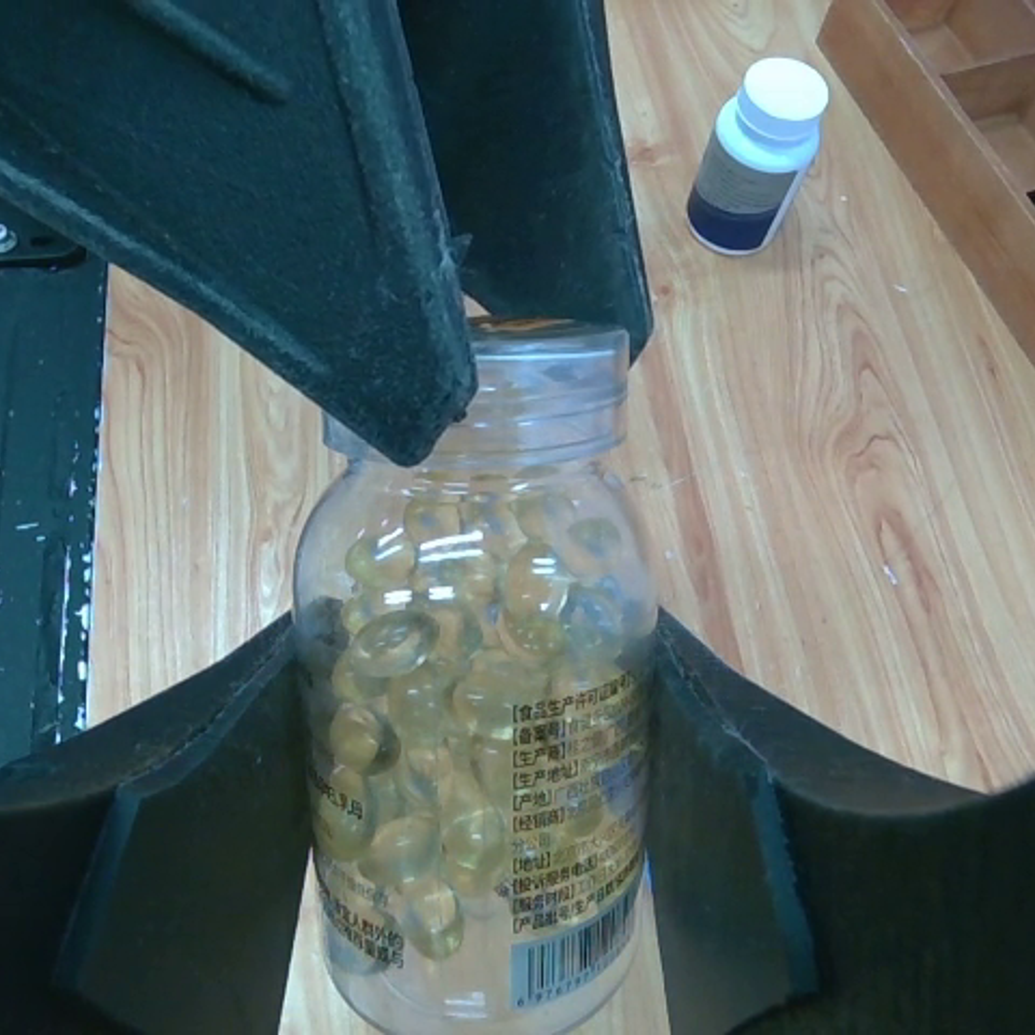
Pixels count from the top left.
**Wider than 0.83 in? I mean the white cap at <781, 98>. Write 1 for yes and 0 for no.**
1

**What's the real length of the vial at <764, 145>, longest dimension?**
around 3.7 in

**Ignore everything else; how wide is the vial at <764, 145>?**
around 1.9 in

**dist the wooden grid tray at <980, 91> to the white cap at <781, 98>?**
around 7.3 in

**Identify whichever of the white cap at <781, 98> and the wooden grid tray at <980, 91> lies farther from the camera.**
the wooden grid tray

